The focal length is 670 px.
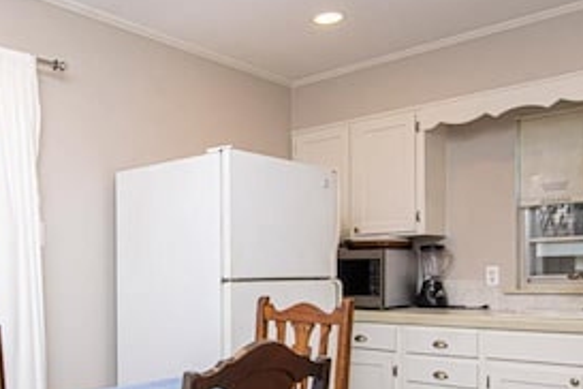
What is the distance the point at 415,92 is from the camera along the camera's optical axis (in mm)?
4219

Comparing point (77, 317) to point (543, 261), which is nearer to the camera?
point (77, 317)

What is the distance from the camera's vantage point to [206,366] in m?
2.92

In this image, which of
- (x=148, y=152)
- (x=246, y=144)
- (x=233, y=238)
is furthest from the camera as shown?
(x=246, y=144)

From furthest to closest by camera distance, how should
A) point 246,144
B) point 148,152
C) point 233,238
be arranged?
point 246,144, point 148,152, point 233,238

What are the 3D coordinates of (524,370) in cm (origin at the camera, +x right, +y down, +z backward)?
(108, 85, -332)

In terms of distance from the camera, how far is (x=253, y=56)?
4.18m

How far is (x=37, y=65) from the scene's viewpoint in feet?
9.84

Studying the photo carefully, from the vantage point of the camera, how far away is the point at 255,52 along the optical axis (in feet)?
13.5

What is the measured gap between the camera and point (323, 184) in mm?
3573

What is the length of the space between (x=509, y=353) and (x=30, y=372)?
2.24 metres

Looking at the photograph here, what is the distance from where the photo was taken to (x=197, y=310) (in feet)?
9.69

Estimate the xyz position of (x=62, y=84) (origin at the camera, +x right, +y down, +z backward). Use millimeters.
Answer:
(-1097, -523, -3146)

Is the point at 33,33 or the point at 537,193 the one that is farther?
the point at 537,193

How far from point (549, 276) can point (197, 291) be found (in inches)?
82.4

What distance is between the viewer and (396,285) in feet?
13.7

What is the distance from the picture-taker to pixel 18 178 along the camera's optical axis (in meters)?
2.74

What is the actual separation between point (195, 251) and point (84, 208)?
2.09ft

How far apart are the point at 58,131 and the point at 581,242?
2821 millimetres

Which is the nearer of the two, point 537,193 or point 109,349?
point 109,349

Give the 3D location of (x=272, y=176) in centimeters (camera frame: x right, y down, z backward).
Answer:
(-11, -8, -320)

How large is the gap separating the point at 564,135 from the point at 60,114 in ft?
8.83

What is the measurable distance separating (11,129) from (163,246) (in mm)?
859
